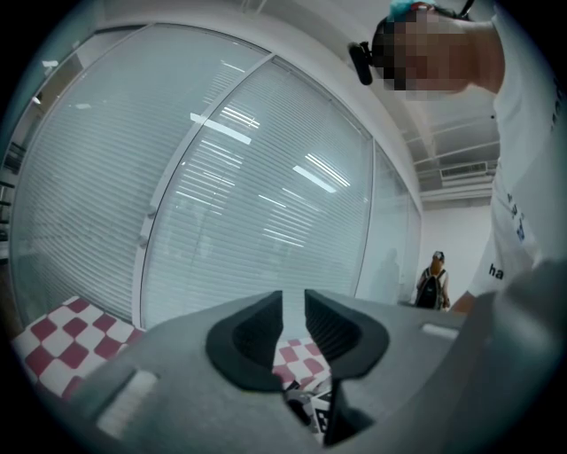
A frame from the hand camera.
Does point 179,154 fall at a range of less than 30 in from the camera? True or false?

True

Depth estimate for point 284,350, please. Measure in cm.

The camera is 47.5 cm from point 284,350.

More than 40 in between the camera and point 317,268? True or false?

False

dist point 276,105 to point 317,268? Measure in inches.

About 36.4 in, straight-line.

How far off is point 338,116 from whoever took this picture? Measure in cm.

That's 87.1 cm.

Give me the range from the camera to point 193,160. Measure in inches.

It's about 16.3 in away.

